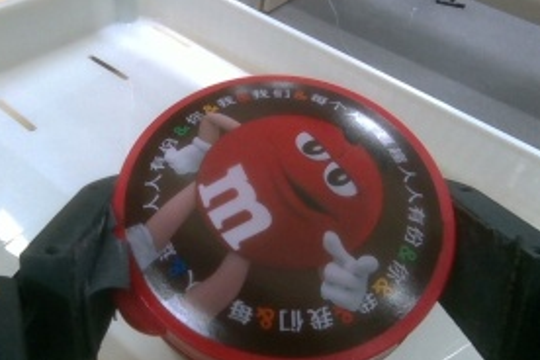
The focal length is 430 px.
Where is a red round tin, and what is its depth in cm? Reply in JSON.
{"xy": [278, 220], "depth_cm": 8.0}
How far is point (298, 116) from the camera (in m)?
0.093
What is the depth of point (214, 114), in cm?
9.4
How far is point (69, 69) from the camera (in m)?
0.255
